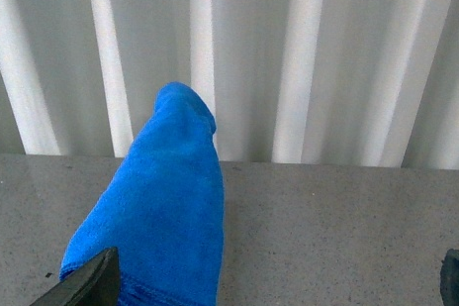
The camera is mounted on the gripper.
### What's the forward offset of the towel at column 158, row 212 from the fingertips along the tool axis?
Around 0.187 meters.

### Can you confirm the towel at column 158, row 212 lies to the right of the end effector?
No.

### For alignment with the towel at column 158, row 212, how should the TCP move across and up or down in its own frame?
Left by 0.075 meters and down by 0.112 meters.

